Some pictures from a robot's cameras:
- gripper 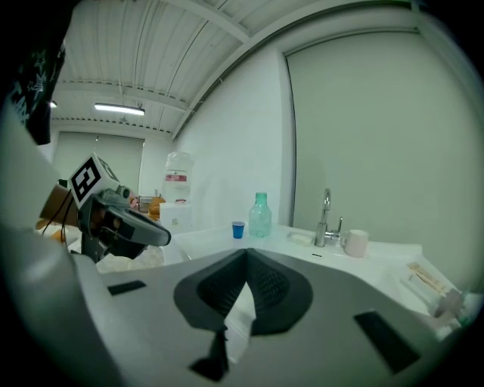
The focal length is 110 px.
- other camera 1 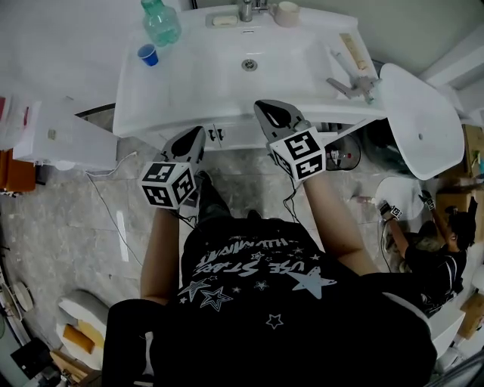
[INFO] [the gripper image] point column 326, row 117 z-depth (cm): 57
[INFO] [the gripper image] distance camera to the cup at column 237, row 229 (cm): 55
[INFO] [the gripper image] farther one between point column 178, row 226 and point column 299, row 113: point column 178, row 226
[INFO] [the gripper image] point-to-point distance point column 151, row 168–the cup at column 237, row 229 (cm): 410
